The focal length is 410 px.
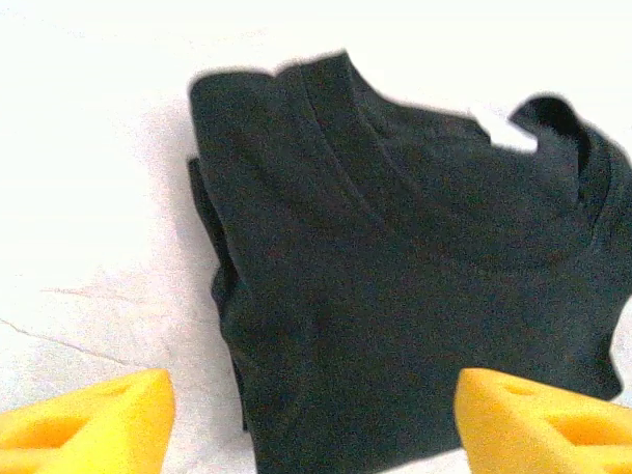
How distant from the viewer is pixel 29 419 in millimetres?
68

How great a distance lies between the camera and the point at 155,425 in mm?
83

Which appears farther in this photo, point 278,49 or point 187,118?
point 278,49

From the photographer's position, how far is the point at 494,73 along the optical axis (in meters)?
0.282

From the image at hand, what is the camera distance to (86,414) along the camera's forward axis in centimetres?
6.9

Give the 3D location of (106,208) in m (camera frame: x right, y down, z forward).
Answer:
(-0.084, -0.011, 0.162)

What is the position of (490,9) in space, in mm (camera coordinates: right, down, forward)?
(124, -162, 289)

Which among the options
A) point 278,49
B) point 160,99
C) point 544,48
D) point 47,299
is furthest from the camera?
point 544,48

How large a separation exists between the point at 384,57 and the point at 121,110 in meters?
0.149

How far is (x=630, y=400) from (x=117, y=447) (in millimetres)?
375

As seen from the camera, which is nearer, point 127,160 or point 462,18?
point 127,160

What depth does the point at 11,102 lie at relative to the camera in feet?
0.496

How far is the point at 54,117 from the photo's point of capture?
0.157m

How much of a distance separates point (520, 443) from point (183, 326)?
5.37 inches

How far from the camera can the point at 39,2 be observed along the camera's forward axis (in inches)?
6.27

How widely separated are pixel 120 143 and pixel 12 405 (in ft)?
0.343

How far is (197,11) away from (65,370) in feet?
0.541

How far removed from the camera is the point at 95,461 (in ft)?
0.202

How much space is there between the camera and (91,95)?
164 millimetres

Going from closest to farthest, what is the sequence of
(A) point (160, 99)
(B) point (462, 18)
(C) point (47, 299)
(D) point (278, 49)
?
(C) point (47, 299) < (A) point (160, 99) < (D) point (278, 49) < (B) point (462, 18)

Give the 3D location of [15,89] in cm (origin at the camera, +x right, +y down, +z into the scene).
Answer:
(-11.5, -5.6, 15.2)

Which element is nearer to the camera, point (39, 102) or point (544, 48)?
point (39, 102)

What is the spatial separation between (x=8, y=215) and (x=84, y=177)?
29 millimetres
